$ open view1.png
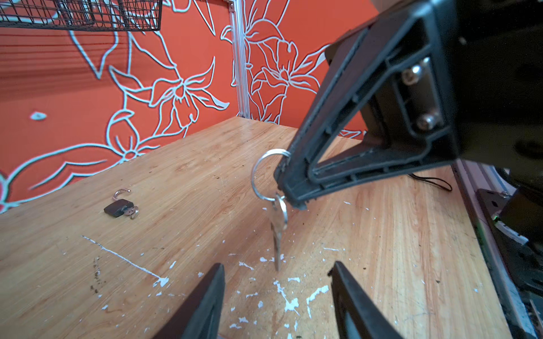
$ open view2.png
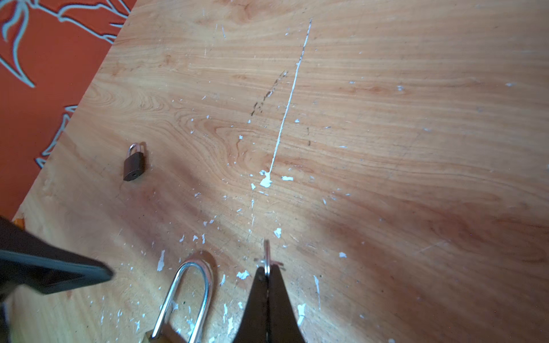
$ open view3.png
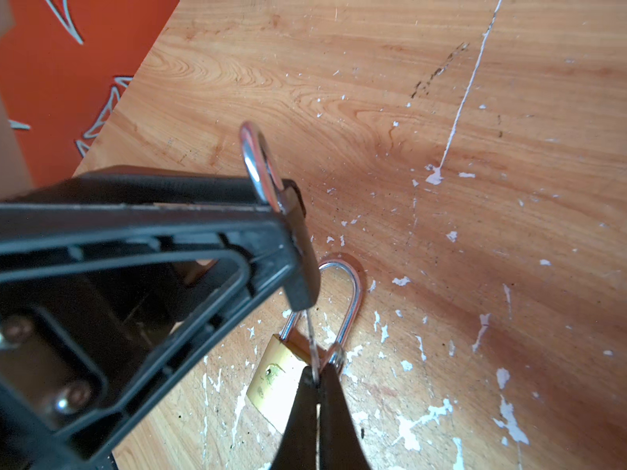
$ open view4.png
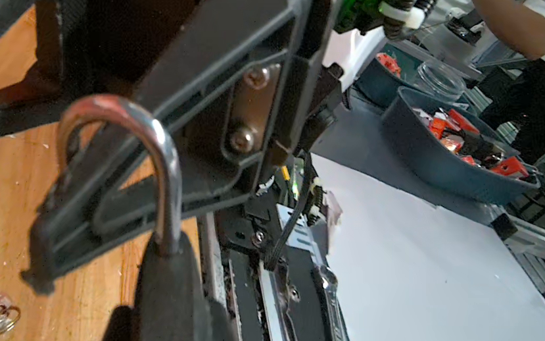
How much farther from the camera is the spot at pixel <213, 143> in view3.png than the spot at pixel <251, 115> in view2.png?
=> 11.3 centimeters
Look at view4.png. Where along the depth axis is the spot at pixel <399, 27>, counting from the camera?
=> approximately 24.9 centimeters
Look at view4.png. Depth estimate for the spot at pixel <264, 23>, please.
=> approximately 10.4 centimeters
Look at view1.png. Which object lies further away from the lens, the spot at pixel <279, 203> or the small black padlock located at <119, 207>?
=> the small black padlock located at <119, 207>
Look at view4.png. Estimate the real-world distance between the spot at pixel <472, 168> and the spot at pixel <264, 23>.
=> approximately 67.8 centimeters
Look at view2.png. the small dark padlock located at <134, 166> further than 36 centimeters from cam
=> no
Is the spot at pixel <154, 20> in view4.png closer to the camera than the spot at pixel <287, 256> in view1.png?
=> yes
